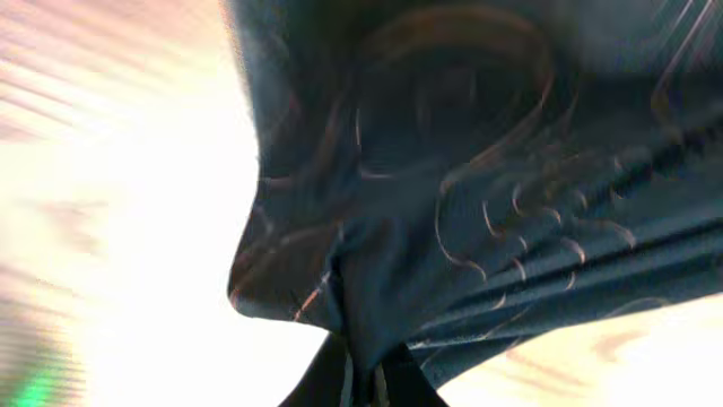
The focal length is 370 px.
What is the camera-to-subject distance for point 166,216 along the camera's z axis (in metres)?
0.158

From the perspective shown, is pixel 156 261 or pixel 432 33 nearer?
pixel 432 33

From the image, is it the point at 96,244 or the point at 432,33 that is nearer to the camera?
the point at 432,33

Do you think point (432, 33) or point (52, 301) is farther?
point (52, 301)

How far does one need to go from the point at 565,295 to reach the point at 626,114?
103 mm

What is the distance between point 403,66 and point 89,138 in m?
0.124

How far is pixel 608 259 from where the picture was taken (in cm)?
19.8

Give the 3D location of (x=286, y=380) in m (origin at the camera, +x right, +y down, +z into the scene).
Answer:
(-0.045, 0.101, 0.210)

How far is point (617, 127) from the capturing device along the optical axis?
16.1cm

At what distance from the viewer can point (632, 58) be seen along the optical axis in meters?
0.146

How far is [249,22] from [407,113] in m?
0.067

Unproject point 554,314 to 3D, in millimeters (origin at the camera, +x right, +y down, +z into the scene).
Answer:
(110, 65, 212)

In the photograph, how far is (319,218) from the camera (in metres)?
0.165

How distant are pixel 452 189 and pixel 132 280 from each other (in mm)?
154

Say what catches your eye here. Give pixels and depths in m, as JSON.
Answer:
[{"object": "fabric", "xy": [452, 182], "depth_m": 0.166}]

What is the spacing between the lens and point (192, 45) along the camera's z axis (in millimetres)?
131

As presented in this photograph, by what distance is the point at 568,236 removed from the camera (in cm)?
18.5

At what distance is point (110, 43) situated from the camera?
0.128 metres
